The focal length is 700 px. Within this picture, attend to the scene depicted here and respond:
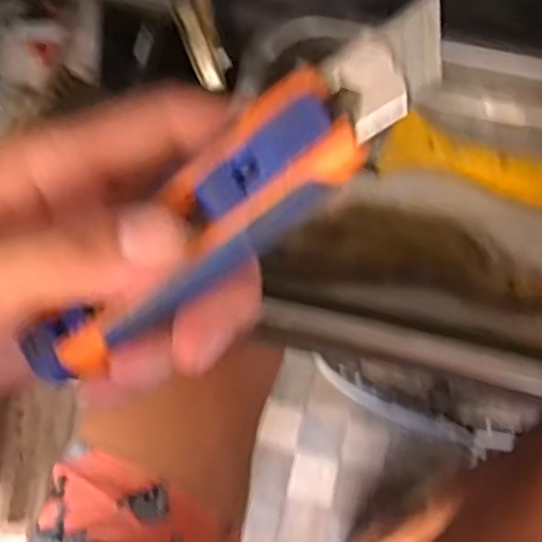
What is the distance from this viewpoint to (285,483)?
1091mm

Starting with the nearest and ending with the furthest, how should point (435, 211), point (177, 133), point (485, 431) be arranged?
point (177, 133)
point (435, 211)
point (485, 431)

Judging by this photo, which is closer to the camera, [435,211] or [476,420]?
[435,211]

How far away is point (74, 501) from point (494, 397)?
712mm

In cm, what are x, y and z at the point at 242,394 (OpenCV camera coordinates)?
(-2.4, 10.3, 57.8)

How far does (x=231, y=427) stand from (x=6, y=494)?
42.2 centimetres

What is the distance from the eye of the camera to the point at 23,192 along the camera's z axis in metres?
0.20

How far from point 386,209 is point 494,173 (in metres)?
0.07

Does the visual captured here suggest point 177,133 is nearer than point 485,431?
Yes

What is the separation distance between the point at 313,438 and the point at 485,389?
277 mm

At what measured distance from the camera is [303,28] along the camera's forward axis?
400 millimetres

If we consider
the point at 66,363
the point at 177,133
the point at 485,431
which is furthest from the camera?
the point at 485,431

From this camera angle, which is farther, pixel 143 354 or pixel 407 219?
pixel 407 219

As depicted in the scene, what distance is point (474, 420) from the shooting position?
1063 millimetres

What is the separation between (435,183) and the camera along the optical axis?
17.29 inches

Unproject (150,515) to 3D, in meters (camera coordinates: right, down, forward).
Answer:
(-0.095, 0.191, 0.539)

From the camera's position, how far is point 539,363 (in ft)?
1.31

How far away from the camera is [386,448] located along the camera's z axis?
1.09 metres

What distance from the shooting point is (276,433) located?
3.648 ft

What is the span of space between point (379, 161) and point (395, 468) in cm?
76.2

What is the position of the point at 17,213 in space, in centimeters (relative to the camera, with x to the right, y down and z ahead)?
(-7.2, -1.6, 19.8)

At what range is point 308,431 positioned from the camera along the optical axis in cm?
111.2

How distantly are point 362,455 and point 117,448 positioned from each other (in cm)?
62.2
